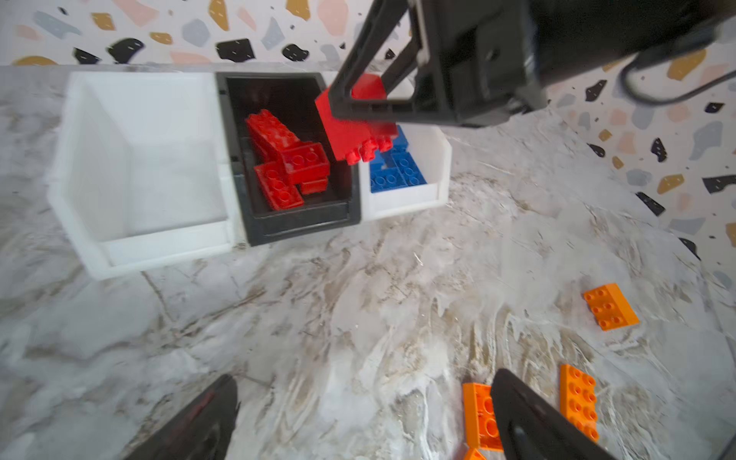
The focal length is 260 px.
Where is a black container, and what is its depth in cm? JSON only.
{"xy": [285, 93], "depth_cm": 31.8}
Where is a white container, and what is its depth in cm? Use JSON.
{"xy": [144, 198], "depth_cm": 27.9}
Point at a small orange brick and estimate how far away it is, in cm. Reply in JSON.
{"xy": [609, 305], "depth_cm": 31.5}
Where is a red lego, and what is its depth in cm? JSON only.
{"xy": [303, 161], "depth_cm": 29.3}
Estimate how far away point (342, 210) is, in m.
0.282
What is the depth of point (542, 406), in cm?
7.3
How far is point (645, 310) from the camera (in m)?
0.358
